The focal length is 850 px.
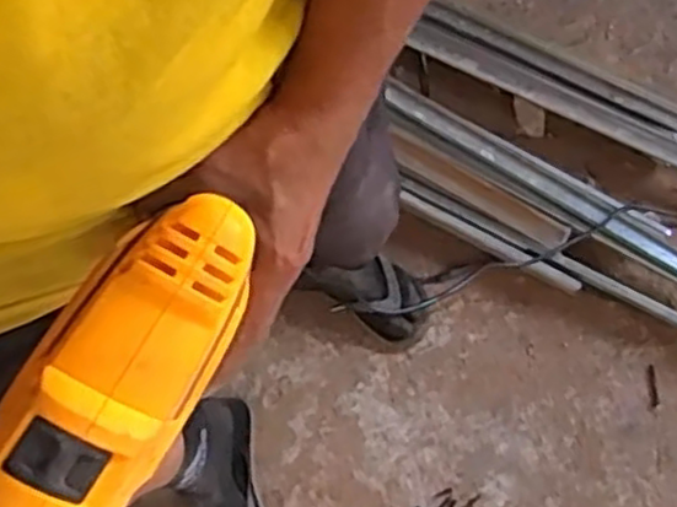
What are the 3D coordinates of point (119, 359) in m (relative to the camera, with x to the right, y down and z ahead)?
(-0.090, 0.045, 0.391)

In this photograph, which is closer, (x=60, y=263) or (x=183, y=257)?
(x=183, y=257)

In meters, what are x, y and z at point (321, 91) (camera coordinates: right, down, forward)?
(-0.006, -0.079, 0.422)

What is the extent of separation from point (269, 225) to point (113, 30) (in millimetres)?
172

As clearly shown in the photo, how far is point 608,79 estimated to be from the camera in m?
1.291

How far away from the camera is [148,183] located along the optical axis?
0.358 metres

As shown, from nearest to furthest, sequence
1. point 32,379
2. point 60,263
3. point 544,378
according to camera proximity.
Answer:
point 32,379 → point 60,263 → point 544,378

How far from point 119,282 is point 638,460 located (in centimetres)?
91.5

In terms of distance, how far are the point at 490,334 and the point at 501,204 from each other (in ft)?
0.606

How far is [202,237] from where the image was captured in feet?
1.302

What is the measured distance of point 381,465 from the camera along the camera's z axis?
3.781ft

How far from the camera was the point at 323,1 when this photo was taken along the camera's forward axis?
1.359 feet

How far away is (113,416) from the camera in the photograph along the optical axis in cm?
38.2

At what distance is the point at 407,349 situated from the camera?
1.192m

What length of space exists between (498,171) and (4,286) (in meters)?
0.855

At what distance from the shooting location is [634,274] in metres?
1.165

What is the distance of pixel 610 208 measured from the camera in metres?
1.181

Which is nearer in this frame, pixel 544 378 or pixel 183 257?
pixel 183 257

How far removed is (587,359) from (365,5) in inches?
34.25

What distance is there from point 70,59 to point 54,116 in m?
0.022

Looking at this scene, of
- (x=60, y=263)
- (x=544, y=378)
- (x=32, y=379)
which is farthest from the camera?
(x=544, y=378)

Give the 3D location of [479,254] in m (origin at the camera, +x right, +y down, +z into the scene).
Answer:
(0.211, 0.002, 1.234)
